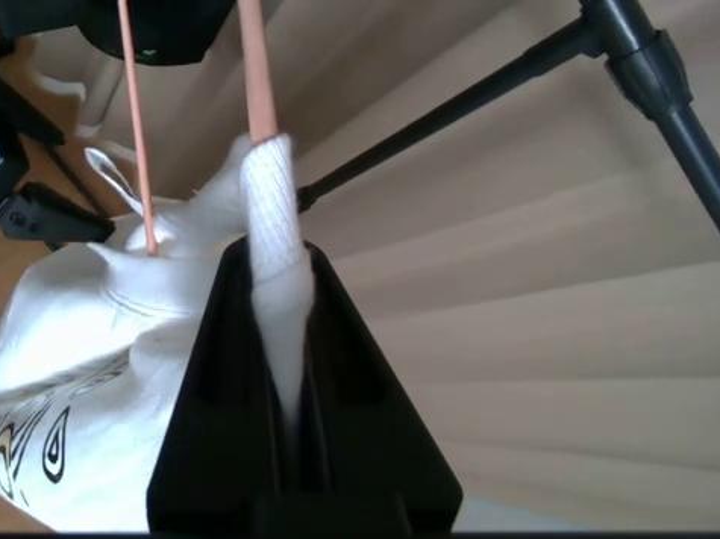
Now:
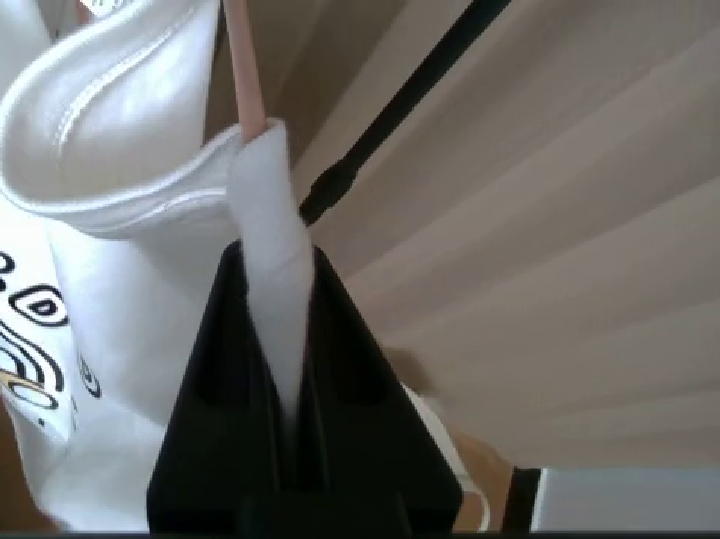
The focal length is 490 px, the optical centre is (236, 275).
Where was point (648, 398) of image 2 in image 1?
[498, 447]
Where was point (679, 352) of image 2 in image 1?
[530, 417]
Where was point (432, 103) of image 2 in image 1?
[408, 158]
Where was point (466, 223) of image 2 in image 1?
[405, 262]
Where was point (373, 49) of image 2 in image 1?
[376, 97]
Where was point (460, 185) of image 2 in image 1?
[409, 230]
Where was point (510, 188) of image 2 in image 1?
[446, 247]
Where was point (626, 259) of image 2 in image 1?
[513, 332]
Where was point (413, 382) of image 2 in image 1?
hidden
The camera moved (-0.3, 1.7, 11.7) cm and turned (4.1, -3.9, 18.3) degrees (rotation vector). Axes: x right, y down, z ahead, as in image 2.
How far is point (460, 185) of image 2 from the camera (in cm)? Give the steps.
In image 1: (409, 230)
Lens distortion: small
With the camera's turn undone = (409, 230) rotated by (-4.1, 3.9, -18.3) degrees = (427, 206)
Disparity in x = 427 - 460 = -33 px
Pixels from centre = 427 - 236 = 191 px
Depth = (focal length · move right - pixels from centre · move ahead) / disparity = (490 · (-0.3) - 191 · 11.7) / (-33) = (-147 - 2234.7) / (-33) = -2381.7 / (-33) = 72.2 cm
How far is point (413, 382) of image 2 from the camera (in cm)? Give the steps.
In image 1: hidden, so can't triangulate
Depth ≈ 126.0 cm
